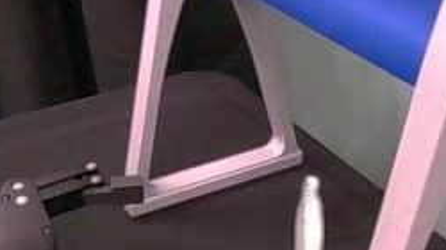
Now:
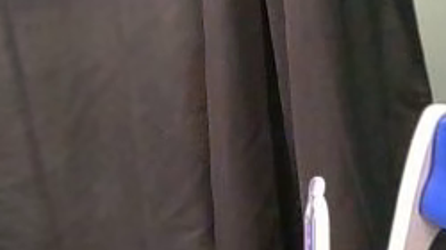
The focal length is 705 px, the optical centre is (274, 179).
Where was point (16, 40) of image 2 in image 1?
out of view
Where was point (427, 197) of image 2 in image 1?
out of view
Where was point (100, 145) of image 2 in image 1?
out of view
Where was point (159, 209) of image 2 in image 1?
out of view
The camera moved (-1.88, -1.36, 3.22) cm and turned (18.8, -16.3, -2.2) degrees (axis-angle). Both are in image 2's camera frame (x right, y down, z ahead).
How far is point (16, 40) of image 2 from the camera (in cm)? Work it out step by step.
Same point in image 1: out of view, so can't triangulate
Depth by eye ≈ 116.7 cm
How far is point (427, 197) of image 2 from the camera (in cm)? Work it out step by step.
Same point in image 1: out of view, so can't triangulate
Depth by eye ≈ 47.5 cm
